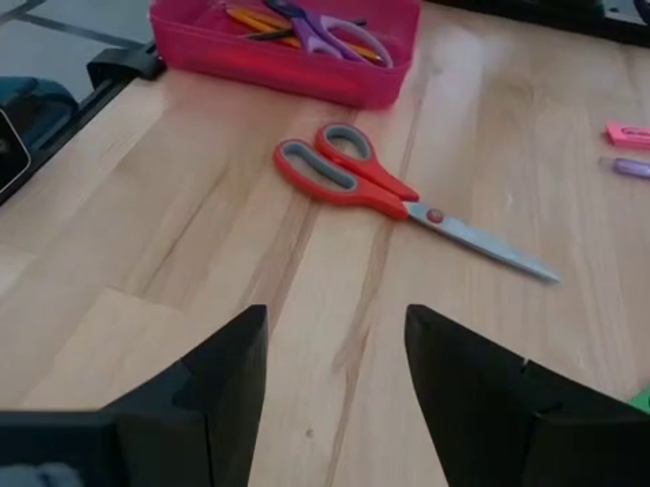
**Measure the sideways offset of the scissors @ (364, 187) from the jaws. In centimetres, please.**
3.6 centimetres to the right

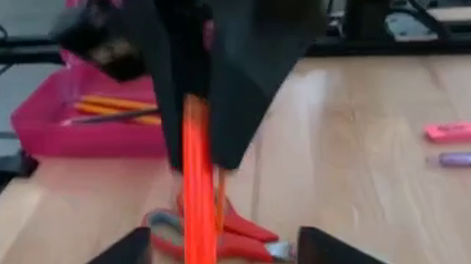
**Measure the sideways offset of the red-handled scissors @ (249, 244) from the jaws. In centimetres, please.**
3.5 centimetres to the right

